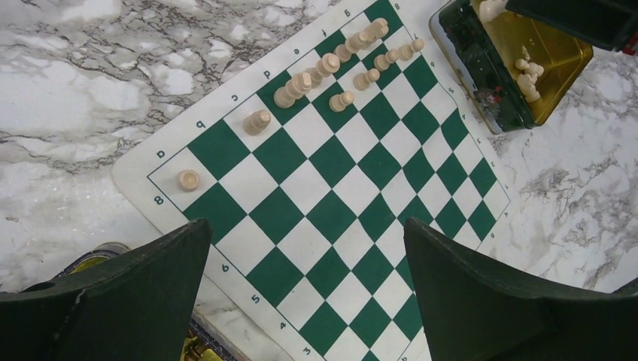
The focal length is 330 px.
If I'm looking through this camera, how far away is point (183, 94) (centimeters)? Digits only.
25.8
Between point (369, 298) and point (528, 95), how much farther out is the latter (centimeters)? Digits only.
10.1
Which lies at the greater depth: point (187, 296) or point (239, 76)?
point (239, 76)
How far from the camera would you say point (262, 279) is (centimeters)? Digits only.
27.7
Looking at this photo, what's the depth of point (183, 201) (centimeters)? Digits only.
25.4
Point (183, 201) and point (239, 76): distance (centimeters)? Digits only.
11.4
